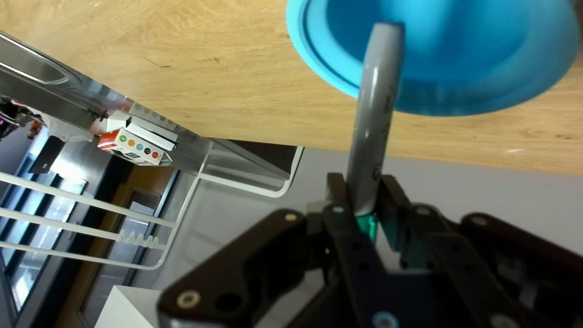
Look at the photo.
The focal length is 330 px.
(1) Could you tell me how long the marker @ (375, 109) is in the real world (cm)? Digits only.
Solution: 8.2
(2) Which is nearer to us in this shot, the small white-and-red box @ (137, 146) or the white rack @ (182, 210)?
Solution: small white-and-red box
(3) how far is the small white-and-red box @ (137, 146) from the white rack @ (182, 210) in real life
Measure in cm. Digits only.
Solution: 41.7
